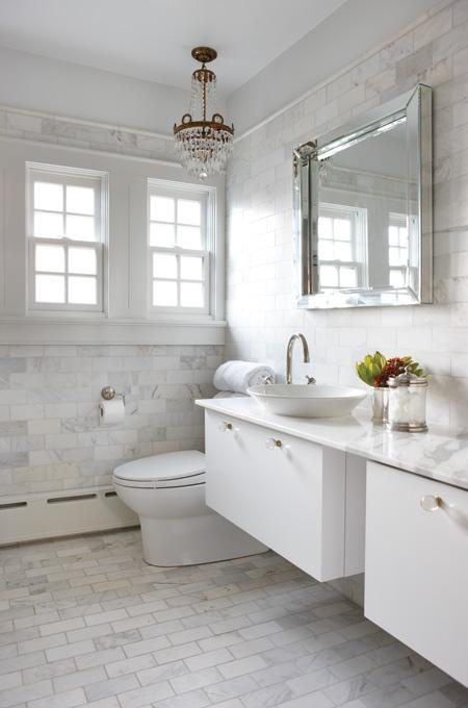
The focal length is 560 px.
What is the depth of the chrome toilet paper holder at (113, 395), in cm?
323.6
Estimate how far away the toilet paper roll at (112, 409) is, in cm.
315.4
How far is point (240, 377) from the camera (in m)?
3.041
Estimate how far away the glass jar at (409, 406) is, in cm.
184.2
